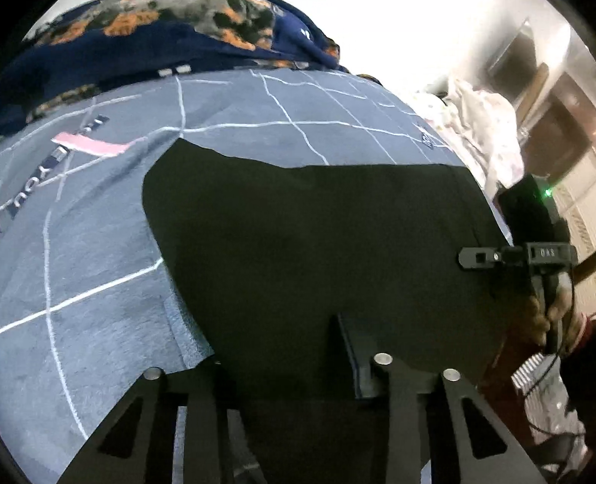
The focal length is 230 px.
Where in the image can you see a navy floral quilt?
(148, 41)

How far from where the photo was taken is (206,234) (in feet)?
0.420

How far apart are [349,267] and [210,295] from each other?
9.1cm

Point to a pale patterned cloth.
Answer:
(487,121)

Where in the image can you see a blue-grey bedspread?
(91, 281)

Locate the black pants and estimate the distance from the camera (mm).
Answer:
(319,243), 156 mm

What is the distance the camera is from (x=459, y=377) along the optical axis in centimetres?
5.8

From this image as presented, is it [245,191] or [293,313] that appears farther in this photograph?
[245,191]

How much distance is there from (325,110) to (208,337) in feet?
1.021

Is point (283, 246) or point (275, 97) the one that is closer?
point (283, 246)

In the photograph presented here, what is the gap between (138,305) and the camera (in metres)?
0.104

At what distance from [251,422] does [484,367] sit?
0.209m

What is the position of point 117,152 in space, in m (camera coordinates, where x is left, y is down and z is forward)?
(0.154, -0.078, 0.144)

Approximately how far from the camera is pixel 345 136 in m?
0.265

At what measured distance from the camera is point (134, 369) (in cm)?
8.6

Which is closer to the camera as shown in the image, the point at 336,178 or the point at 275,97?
the point at 336,178

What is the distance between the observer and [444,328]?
15.4 centimetres

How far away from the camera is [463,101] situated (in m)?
0.701

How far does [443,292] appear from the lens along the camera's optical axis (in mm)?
174

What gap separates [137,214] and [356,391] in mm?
157

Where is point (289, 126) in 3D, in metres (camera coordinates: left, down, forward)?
(0.009, -0.127, 0.235)
